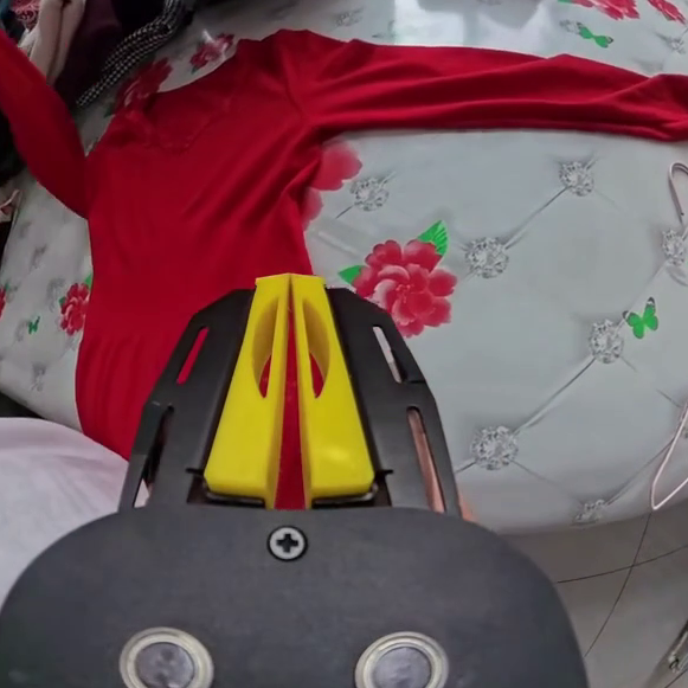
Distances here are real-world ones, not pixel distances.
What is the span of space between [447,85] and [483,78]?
3.6cm

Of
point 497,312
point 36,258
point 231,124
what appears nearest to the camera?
point 497,312

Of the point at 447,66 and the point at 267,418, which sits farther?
the point at 447,66

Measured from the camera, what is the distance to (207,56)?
32.7cm

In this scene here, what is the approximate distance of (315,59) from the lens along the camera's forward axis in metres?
0.27

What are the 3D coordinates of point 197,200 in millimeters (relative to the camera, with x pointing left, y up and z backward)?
(149, 146, -293)

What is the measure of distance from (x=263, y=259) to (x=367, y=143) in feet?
0.47

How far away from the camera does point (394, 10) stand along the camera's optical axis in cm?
26.4

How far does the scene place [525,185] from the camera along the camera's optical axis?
0.756 feet

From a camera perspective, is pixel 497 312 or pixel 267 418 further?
pixel 497 312

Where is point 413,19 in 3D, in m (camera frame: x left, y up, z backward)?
(-0.103, 0.354, -0.258)

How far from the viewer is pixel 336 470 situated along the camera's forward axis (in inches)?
2.63

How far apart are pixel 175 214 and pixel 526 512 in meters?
0.42

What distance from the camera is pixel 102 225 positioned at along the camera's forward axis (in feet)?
1.07

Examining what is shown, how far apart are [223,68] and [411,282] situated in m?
0.37

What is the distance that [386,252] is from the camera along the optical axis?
0.830 ft

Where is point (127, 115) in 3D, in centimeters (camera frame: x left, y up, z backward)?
(29.9, 32.0, -32.3)

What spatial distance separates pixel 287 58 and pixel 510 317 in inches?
13.75

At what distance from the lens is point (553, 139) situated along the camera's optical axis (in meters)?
0.23

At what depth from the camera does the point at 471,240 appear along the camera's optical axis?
23.9 centimetres

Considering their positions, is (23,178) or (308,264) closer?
(308,264)

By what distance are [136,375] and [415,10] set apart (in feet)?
1.71

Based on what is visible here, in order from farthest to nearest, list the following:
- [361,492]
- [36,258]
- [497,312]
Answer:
[36,258]
[497,312]
[361,492]
